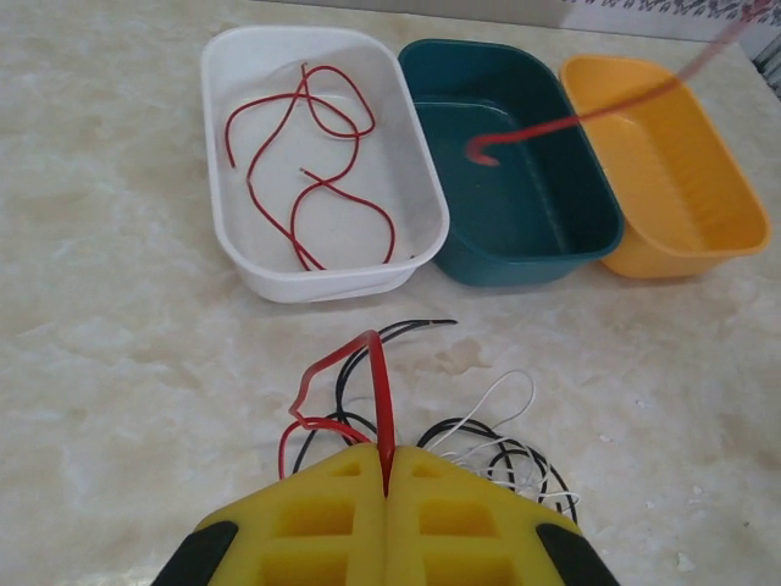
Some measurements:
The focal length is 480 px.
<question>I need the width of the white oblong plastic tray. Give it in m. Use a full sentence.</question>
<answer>In reality, the white oblong plastic tray is 0.163 m wide.</answer>
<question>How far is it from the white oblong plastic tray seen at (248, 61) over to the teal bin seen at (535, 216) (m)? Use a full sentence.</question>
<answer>As the crow flies, the white oblong plastic tray seen at (248, 61) to the teal bin seen at (535, 216) is 0.296 m.</answer>
